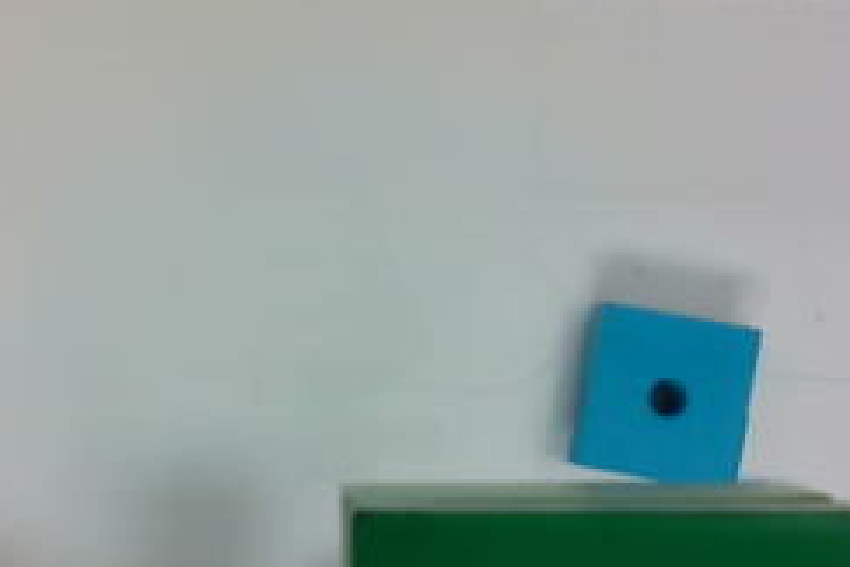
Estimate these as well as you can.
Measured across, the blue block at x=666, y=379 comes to 7.0cm.
